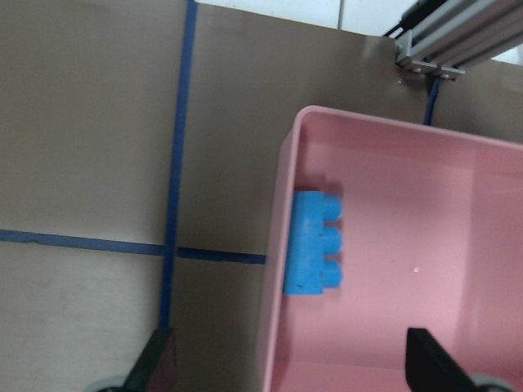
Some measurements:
remaining stroke from the gripper tips to the light-blue block at x=311, y=273 - 0.18 meters.
the light-blue block at x=311, y=273 lateral offset from jaws - Right 0.03 meters.
